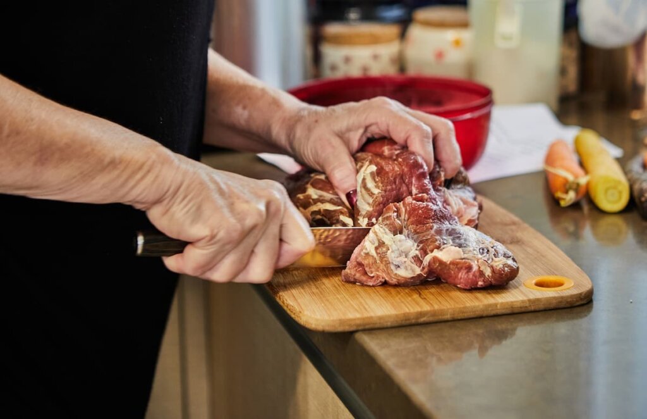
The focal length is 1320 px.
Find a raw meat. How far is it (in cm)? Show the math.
Location: (408, 221)
Edge pixels: (299, 173), (517, 272)
Apparent size = sqrt((517 - 299)**2 + (272 - 173)**2) = 239 px
True size ~ 20.3 cm
Depth = focal length * true size / apparent size = 1320 * 20.3 / 239 = 112.1 cm
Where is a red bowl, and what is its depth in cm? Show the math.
Location: (416, 97)
Edge pixels: (290, 89), (488, 116)
Apparent size = sqrt((488 - 290)**2 + (116 - 89)**2) = 200 px
True size ~ 22.0 cm
Depth = focal length * true size / apparent size = 1320 * 22.0 / 200 = 145.2 cm
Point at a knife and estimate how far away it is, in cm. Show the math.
Location: (319, 256)
Edge pixels: (134, 244), (357, 244)
Apparent size = 357 - 134 = 223 px
True size ~ 19.0 cm
Depth = focal length * true size / apparent size = 1320 * 19.0 / 223 = 112.5 cm
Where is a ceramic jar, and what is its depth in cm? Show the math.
Location: (359, 49)
Edge pixels: (320, 52), (400, 46)
Apparent size = sqrt((400 - 320)**2 + (52 - 46)**2) = 80 px
True size ~ 10.3 cm
Depth = focal length * true size / apparent size = 1320 * 10.3 / 80 = 170.0 cm
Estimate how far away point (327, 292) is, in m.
1.090
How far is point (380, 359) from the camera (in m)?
1.004
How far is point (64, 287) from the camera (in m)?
1.173
